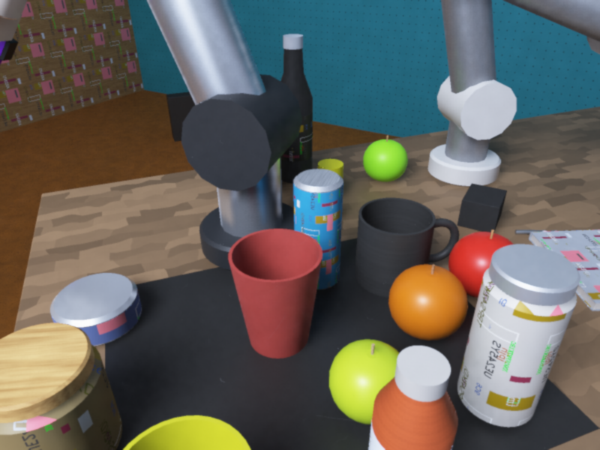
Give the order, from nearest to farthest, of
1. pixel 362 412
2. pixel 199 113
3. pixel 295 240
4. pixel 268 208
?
pixel 362 412, pixel 295 240, pixel 199 113, pixel 268 208

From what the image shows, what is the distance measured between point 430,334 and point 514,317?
0.408 feet

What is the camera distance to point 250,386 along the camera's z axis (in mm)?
422

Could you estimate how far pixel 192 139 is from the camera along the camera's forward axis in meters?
0.50

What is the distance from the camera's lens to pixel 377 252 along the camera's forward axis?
0.50 metres

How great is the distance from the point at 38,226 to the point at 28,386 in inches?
17.16

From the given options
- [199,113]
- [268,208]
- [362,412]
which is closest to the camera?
[362,412]

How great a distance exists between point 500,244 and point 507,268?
0.18 m

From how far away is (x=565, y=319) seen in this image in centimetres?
32.2

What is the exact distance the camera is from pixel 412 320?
43.8 cm

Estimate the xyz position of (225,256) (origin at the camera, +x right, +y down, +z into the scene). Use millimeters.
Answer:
(-90, 39, 560)

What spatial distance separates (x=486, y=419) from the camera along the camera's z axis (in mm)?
380

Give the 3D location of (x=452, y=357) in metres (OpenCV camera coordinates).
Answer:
(0.148, 0.129, 0.449)

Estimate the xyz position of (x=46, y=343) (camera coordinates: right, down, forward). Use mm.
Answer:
(-183, 86, 335)

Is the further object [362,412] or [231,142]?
[231,142]

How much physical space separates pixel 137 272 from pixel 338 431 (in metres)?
0.32

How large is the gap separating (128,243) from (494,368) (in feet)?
1.57

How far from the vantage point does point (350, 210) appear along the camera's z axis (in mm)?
704

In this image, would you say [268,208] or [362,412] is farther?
[268,208]

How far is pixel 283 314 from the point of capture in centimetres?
41.2

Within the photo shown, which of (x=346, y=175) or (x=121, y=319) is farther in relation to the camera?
(x=346, y=175)

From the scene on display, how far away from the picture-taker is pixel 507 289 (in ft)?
1.06

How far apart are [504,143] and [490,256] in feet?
1.77
